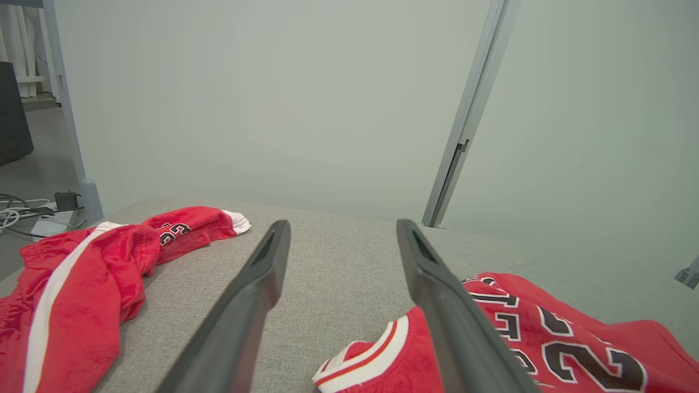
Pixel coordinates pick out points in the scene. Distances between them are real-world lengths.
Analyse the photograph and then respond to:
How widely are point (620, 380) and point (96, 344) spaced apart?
1.366 feet

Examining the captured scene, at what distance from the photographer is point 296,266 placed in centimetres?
32.2

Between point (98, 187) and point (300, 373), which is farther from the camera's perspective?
point (98, 187)

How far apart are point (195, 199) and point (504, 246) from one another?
564 millimetres

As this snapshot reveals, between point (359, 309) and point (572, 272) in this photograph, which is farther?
point (572, 272)

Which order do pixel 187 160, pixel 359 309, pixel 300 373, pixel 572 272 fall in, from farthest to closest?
pixel 187 160 → pixel 572 272 → pixel 359 309 → pixel 300 373

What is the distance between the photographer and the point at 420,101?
2.176 ft

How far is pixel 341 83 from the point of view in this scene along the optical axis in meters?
0.64

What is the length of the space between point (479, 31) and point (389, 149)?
0.34m

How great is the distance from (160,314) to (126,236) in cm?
8.3

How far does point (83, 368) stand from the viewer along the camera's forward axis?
164 millimetres

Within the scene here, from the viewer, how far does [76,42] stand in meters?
0.56

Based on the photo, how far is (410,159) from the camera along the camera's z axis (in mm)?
723

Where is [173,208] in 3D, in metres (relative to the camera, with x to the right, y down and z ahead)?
(-0.289, 0.000, 0.430)

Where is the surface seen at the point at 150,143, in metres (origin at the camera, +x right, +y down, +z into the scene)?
(-0.515, -0.168, 0.671)

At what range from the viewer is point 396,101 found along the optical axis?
66.0 cm

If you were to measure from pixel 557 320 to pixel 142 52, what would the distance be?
87.8cm

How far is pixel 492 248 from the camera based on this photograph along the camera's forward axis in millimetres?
458

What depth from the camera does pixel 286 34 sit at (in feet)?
1.93

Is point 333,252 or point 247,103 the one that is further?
point 247,103

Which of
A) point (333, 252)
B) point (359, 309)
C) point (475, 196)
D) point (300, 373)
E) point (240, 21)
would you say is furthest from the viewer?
point (475, 196)

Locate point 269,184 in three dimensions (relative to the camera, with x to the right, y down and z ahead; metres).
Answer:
(-0.222, -0.067, 0.733)

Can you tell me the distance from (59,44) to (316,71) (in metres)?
0.59
